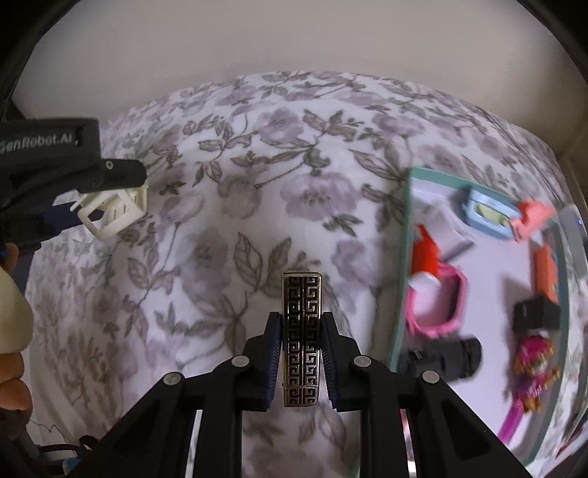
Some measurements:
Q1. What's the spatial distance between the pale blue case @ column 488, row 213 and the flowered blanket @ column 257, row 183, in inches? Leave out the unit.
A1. 9.6

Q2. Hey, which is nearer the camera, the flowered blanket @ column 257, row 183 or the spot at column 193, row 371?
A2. spot at column 193, row 371

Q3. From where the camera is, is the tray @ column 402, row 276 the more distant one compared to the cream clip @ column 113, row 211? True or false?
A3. True

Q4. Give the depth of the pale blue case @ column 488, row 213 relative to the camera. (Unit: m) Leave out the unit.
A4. 0.159

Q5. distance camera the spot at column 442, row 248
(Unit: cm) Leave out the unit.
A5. 14.3

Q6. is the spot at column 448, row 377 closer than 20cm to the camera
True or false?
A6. True

